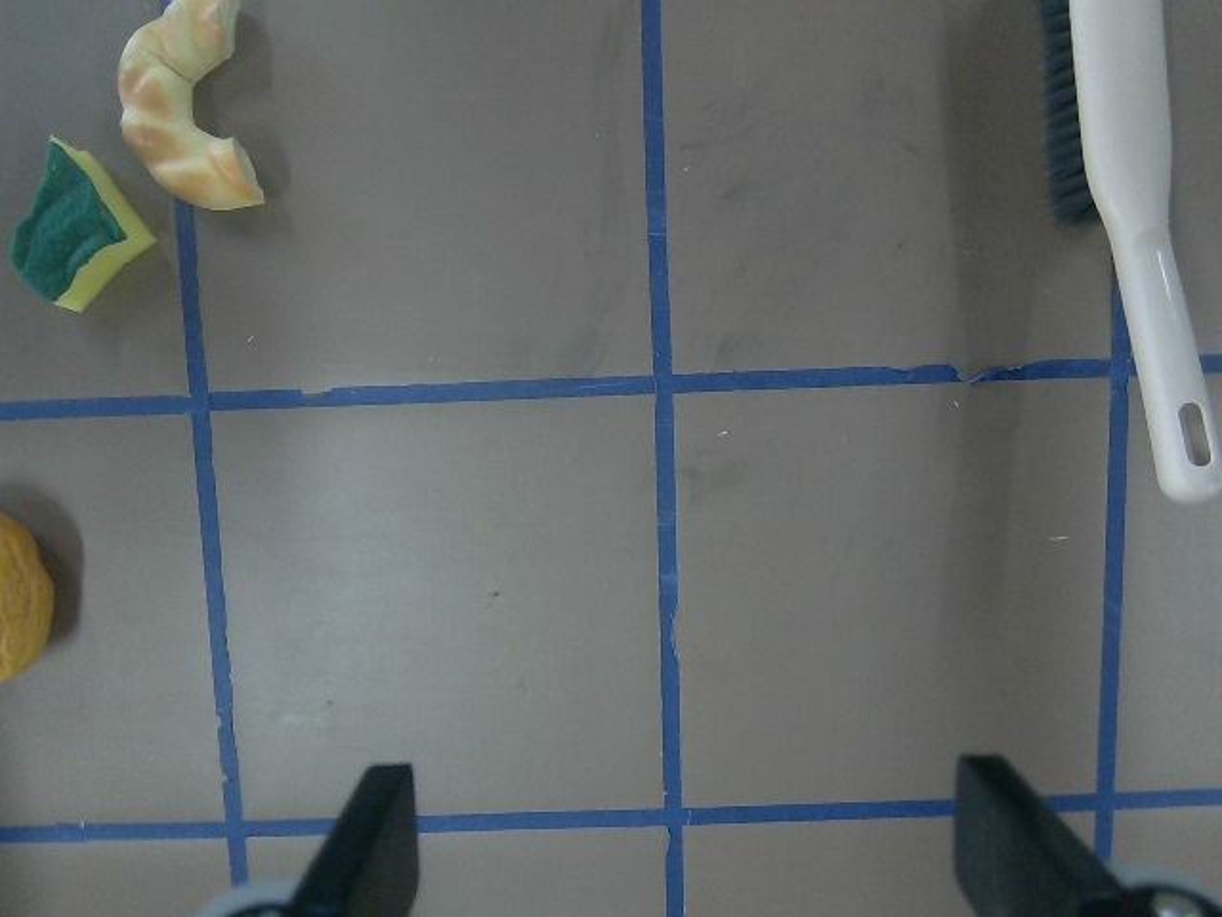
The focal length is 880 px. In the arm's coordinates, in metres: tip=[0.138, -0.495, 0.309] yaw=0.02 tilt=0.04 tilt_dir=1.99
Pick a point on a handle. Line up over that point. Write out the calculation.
Handle: pixel (1177, 409)
Going straight down, the gripper lands at: (649, 535)
Error right in the picture ≈ 0.228 m
Error up in the picture ≈ 0.062 m
Picture right, in the arm's axes = (cos(yaw), sin(yaw)) = (cos(0.02), sin(0.02)) = (1.000, 0.020)
Picture up, in the arm's axes = (-sin(yaw), cos(yaw)) = (-0.020, 1.000)
Move = error right × picture right + error up × picture up = 0.228 × (1.000, 0.020) + 0.062 × (-0.020, 1.000) = (0.227, 0.067) m
New position = tip + move = (0.138, -0.495) + (0.227, 0.067) = (0.365, -0.428) m
Distance to move = √(0.227² + 0.067²) = 0.237 m
Lined up before the move (within 0.02 m)? 0.237 ≥ 0.02, so no
